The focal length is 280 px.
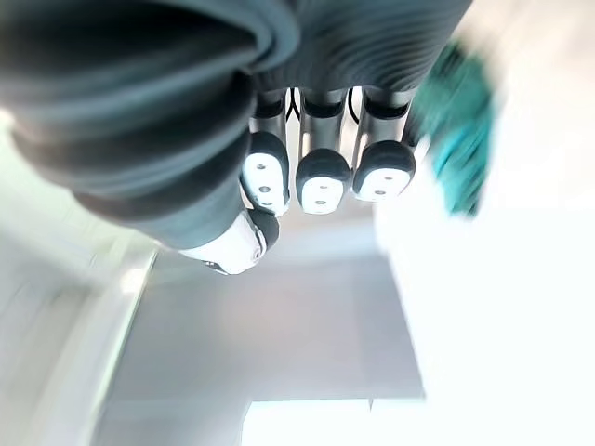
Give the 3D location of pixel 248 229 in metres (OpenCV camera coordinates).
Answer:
(-0.020, -0.002, 0.137)

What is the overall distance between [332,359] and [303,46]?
187.2 centimetres

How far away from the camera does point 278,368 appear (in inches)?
71.57

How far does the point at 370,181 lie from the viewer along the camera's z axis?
0.126 metres

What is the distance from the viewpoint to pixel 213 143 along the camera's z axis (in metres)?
0.065

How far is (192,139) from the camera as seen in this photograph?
6.1 centimetres

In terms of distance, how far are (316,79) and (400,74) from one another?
2.7cm

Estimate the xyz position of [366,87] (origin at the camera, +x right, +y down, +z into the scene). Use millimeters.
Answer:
(28, -54, 104)

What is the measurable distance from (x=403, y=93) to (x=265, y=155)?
5.9 centimetres

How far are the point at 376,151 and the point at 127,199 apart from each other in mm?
96

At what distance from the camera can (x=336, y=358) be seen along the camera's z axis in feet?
5.686

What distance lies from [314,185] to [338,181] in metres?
0.012

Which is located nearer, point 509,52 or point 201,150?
point 201,150

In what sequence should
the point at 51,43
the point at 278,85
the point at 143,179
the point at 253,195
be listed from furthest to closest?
1. the point at 253,195
2. the point at 278,85
3. the point at 143,179
4. the point at 51,43

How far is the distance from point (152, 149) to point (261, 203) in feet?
0.291

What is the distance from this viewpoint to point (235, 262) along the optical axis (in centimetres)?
14.9

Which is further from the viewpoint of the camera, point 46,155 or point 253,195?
point 253,195

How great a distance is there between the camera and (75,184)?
6.1cm

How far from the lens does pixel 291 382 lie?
1759 millimetres

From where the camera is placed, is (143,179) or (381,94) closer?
(143,179)

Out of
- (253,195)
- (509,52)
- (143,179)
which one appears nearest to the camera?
(143,179)

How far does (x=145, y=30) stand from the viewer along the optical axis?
0.046 meters

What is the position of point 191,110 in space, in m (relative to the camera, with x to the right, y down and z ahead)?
(-0.020, -0.026, 0.059)
